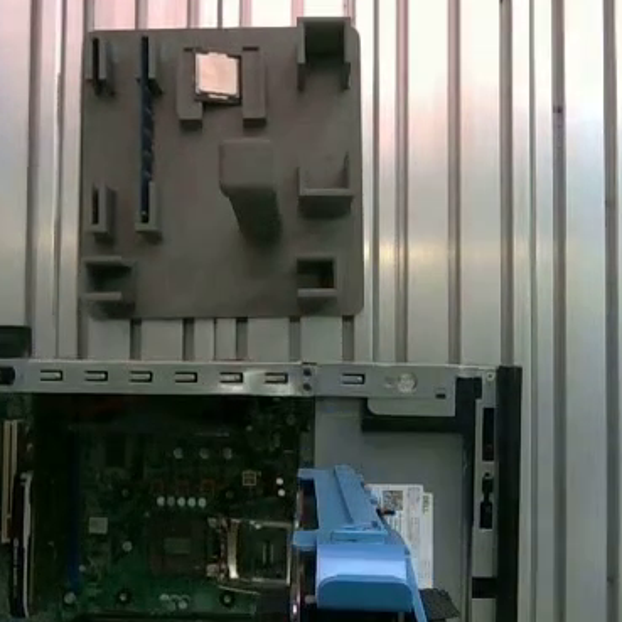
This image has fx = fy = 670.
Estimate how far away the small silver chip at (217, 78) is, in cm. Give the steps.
Physical size: about 3.7 cm
Opposite edges: (217, 53), (217, 101)
Size in the image = 101 - 53 = 48 px
Distance from the camera = focal length * physical size / size in the image = 670 * 3.7 / 48 = 51.6 cm
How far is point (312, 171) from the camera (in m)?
0.495
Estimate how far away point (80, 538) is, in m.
0.479
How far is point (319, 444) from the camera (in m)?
0.341
